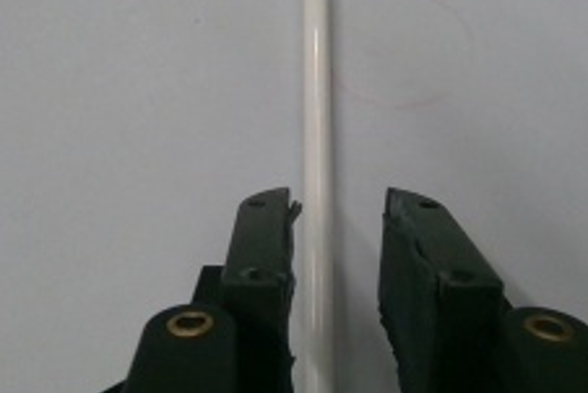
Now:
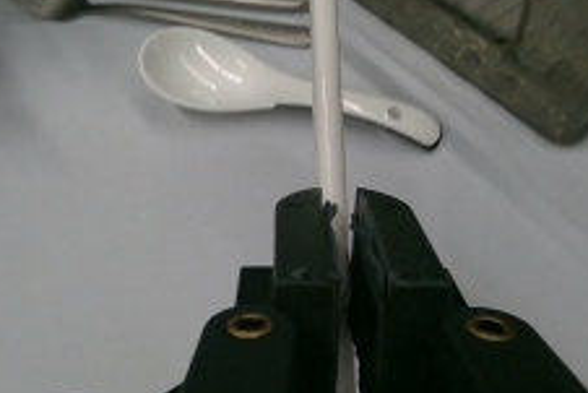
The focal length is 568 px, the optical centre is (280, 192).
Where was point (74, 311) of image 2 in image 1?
[43, 133]
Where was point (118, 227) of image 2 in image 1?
[103, 34]
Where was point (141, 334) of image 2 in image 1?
[130, 161]
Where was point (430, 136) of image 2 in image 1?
out of view
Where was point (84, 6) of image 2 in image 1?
out of view
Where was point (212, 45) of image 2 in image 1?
out of view
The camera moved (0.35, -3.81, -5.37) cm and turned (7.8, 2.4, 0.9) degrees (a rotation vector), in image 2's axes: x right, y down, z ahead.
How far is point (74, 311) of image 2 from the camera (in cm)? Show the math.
Match in image 1: (43, 133)
Lens distortion: small
With the camera's turn undone = (43, 133) rotated by (-7.8, -2.4, -0.9) degrees = (15, 214)
Disparity in y = 214 - 311 = -97 px
Pixels from centre = 214 - 192 = 22 px
Depth = (focal length * move down - pixels from centre * move ahead) / disparity = (568 * (-3.81) - 22 * (-5.37)) / (-97) = (-2164.08 - (-118.14)) / (-97) = -2045.94 / (-97) = 21.1 cm
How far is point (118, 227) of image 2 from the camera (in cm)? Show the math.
Match in image 1: (103, 34)
Lens distortion: small
With the camera's turn undone = (103, 34) rotated by (-7.8, -2.4, -0.9) degrees = (80, 116)
Disparity in y = 116 - 227 = -111 px
Pixels from centre = 116 - 192 = -76 px
Depth = (focal length * move down - pixels from centre * move ahead) / disparity = (568 * (-3.81) - (-76) * (-5.37)) / (-111) = (-2164.08 - 408.12) / (-111) = -2572.2 / (-111) = 23.2 cm
